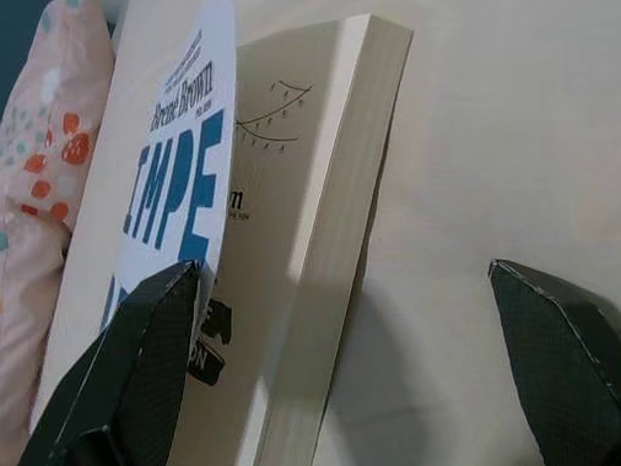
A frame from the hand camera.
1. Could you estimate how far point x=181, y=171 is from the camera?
roughly 0.152 m
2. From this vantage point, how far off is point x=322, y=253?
roughly 0.130 m
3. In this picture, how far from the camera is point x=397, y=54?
roughly 0.140 m
